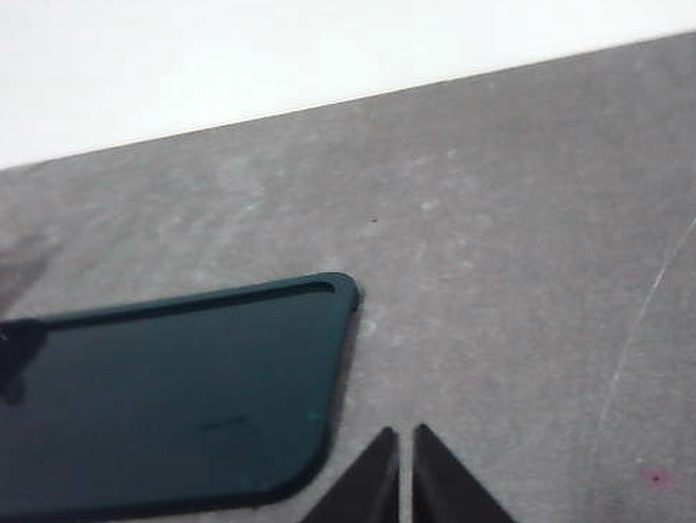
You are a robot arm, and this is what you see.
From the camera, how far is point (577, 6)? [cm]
Roughly 62.2 centimetres from the viewpoint.

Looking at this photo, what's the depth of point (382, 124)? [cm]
I'd say 61.8 centimetres.

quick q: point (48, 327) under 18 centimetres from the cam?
no

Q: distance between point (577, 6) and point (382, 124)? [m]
The distance is about 0.220 metres.

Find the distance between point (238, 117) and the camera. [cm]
73.2 centimetres, roughly.

